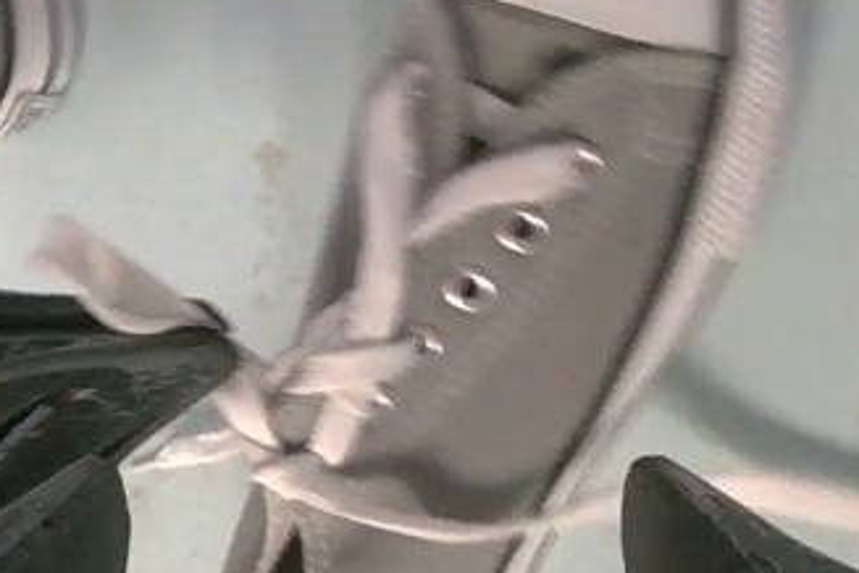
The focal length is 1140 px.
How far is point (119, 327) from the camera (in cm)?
22.0
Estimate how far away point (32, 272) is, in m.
0.390
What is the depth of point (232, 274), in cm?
33.9
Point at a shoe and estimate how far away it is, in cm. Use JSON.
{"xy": [571, 116], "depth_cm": 22.3}
